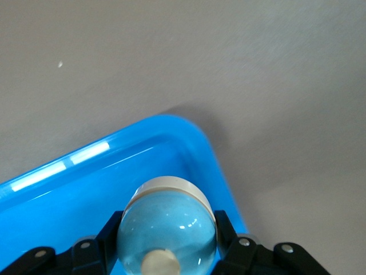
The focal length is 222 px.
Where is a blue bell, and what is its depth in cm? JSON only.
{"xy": [166, 223], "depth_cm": 11.6}
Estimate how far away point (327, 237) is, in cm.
20.2
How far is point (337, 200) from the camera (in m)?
0.196
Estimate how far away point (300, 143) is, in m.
0.190
